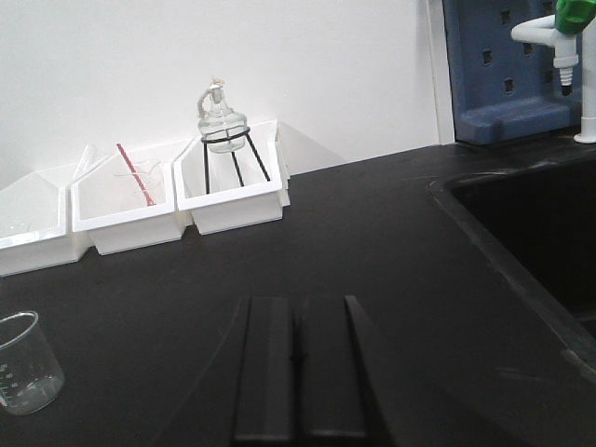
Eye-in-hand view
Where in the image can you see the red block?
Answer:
Not visible
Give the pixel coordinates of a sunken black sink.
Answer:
(531, 224)
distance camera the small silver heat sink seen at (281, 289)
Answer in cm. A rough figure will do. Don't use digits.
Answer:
Small silver heat sink not found
